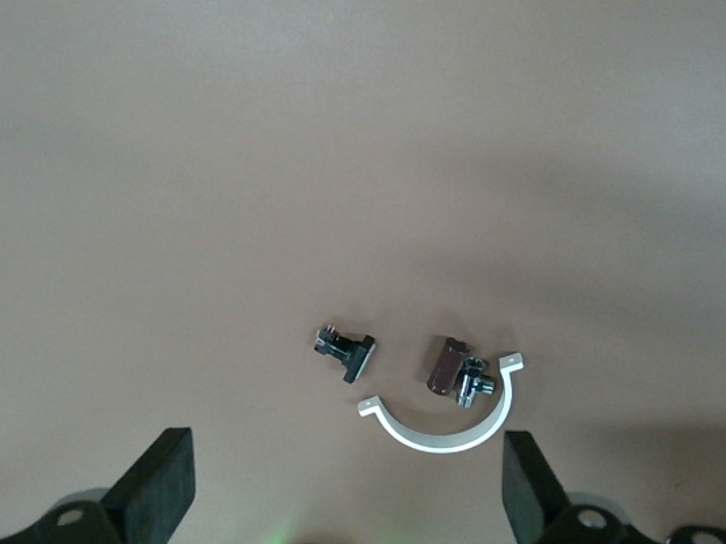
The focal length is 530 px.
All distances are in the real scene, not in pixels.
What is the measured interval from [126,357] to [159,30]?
15.07 inches

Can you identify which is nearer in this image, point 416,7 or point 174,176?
point 416,7

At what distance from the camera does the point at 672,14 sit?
467mm

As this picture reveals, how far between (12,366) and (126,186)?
299 millimetres

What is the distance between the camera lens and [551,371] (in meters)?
0.599

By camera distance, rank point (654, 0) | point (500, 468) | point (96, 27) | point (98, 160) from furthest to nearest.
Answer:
point (500, 468), point (98, 160), point (96, 27), point (654, 0)

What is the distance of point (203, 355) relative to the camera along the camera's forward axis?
643 mm

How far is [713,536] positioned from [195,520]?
29.86 inches

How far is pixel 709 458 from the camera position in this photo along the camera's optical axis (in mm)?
614

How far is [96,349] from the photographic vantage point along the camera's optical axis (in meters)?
0.658

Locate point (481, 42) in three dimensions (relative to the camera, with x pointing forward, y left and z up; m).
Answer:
(0.494, -0.114, 0.221)

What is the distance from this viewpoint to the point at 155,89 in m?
0.545

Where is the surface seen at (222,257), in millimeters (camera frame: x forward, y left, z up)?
(599, 158, 16)

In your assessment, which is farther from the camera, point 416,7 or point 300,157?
point 300,157

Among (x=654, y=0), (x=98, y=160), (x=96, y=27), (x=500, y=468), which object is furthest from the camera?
(x=500, y=468)

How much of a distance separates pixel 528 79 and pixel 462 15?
88 millimetres

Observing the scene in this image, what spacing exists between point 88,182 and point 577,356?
582 mm

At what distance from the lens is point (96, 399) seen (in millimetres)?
683

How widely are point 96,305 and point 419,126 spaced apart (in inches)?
17.07

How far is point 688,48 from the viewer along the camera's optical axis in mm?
474

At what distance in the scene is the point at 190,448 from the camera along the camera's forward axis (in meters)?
0.156

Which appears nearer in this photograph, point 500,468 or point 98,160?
point 98,160

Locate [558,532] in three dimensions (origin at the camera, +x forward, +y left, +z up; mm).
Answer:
(102, -39, -51)
